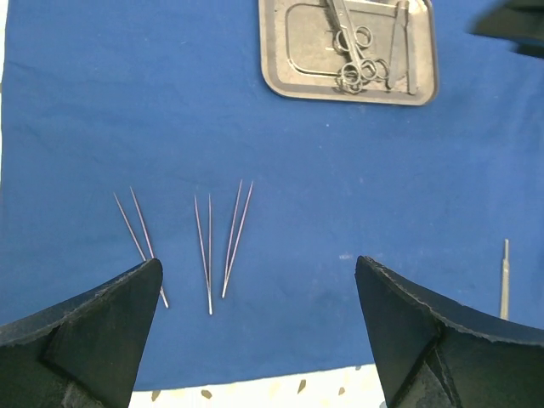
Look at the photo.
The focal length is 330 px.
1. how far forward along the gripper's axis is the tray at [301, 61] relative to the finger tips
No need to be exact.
Approx. 0.33 m
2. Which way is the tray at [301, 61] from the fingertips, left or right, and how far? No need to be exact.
Right 0.04 m
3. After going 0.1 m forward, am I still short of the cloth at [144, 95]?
Yes
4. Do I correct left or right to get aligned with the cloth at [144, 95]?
Left
